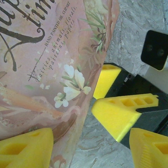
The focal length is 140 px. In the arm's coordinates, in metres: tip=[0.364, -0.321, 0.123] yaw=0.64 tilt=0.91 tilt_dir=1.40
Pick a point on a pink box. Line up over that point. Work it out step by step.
Pink box: at (20, 105)
Spot straight below the gripper: (70, 130)
Error right in the image ≈ -0.039 m
Error up in the image ≈ 0.021 m
Image right, in the arm's axes = (cos(yaw), sin(yaw)) = (cos(0.64), sin(0.64)) = (0.802, 0.597)
Image up, in the arm's axes = (-sin(yaw), cos(yaw)) = (-0.597, 0.802)
Move = error right * image right + error up * image up = -0.039 * (0.802, 0.597) + 0.021 * (-0.597, 0.802) = (-0.044, -0.006) m
Target = tip + move = (0.364, -0.321) + (-0.044, -0.006) = (0.320, -0.327) m
Length of the move = sqrt((-0.044)^2 + (-0.006)^2) = 0.044 m
Lined up already (within 0.02 m)? 0.044 >= 0.02, so no
